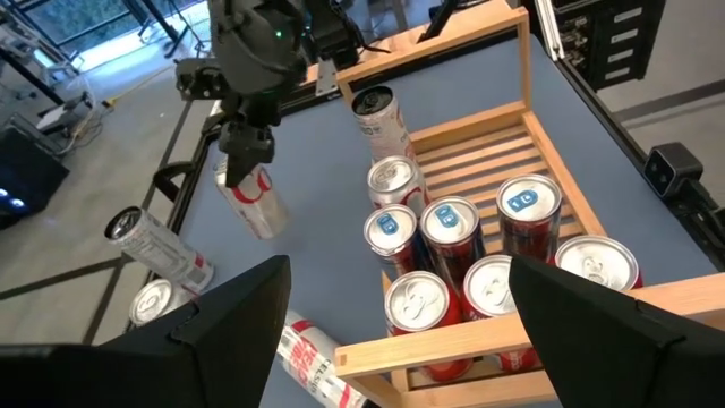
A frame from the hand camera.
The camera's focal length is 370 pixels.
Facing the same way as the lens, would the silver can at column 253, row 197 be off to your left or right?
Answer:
left
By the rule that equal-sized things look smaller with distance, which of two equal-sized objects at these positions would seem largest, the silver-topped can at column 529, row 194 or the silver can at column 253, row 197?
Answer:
the silver-topped can
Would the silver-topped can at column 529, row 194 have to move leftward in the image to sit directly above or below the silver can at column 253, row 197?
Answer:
yes
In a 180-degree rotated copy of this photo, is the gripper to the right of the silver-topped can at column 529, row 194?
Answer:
yes
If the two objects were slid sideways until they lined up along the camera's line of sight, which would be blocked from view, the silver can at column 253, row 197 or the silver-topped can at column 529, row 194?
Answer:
the silver can
